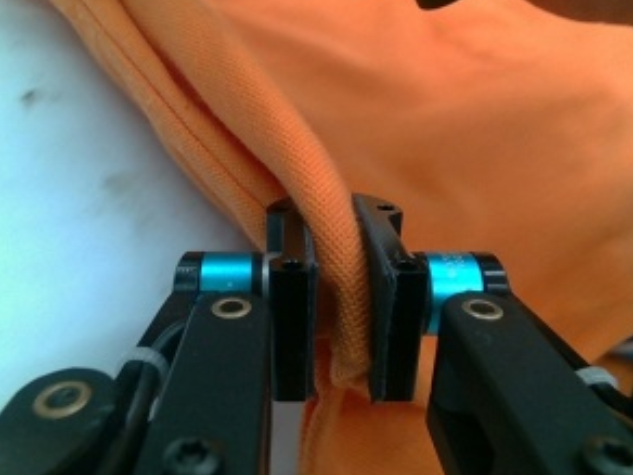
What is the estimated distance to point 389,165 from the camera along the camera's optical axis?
0.187 metres

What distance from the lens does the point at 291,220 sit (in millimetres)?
96

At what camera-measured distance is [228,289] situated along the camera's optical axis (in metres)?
0.085

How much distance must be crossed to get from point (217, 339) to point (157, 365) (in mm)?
11

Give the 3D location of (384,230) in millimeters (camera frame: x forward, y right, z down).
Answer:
(94, 13, -1)

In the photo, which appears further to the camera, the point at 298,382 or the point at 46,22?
the point at 46,22

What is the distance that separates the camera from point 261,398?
55 millimetres

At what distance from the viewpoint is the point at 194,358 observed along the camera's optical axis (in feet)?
0.199

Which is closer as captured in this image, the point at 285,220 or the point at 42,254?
the point at 285,220

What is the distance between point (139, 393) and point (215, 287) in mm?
26

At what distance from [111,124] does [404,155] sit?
0.368 ft

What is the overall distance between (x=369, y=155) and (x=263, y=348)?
5.34 inches

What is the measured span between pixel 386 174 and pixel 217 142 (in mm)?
85

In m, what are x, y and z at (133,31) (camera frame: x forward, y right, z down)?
(0.129, -0.052, -0.058)

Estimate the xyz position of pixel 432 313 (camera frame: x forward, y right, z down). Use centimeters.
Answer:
(8.3, 2.0, 1.3)

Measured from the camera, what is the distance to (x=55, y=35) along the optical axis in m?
0.185

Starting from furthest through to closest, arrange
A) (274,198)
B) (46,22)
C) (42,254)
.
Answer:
(46,22) → (42,254) → (274,198)

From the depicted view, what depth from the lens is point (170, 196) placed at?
155 mm

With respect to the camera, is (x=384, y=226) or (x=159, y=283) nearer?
(x=384, y=226)

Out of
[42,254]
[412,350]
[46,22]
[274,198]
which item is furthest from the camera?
[46,22]

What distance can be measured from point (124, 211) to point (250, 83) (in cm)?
6.9

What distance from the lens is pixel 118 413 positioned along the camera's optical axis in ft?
0.186

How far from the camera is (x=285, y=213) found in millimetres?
97
